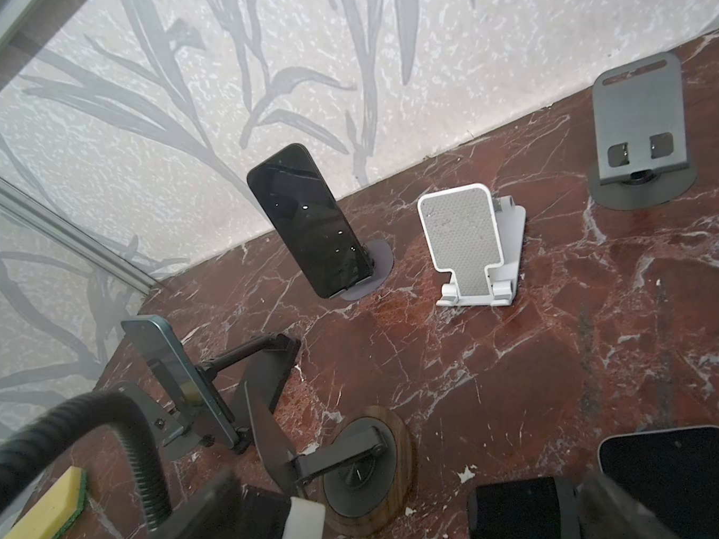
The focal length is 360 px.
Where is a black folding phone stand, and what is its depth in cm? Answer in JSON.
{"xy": [201, 419], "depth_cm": 36.3}
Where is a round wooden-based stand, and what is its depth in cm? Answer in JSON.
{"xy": [364, 489], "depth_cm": 28.1}
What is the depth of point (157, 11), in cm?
44.4
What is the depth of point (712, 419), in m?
0.212
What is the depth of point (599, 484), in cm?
8.6
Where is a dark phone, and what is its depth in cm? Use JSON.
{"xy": [286, 182], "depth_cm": 35.7}
